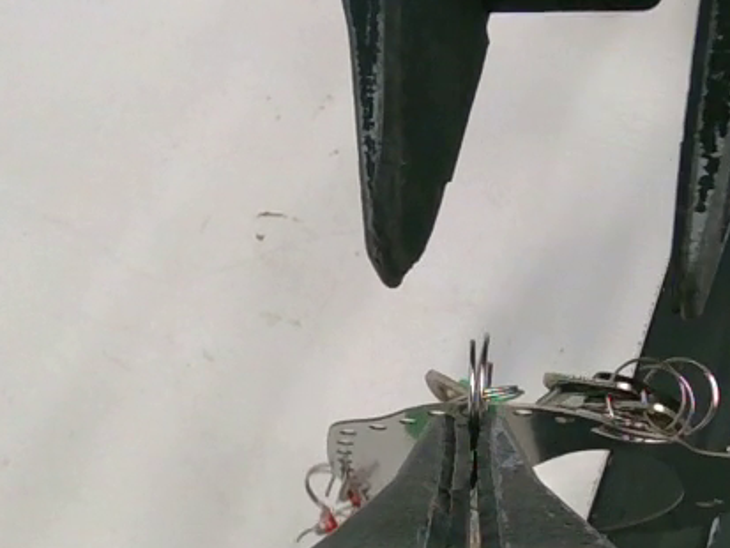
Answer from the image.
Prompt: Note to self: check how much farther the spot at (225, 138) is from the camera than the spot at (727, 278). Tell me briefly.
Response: Approximately 9.1 centimeters.

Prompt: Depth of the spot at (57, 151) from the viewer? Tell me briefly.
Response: About 52.4 centimeters from the camera.

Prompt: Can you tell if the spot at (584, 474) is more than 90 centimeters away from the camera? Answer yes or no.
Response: No.

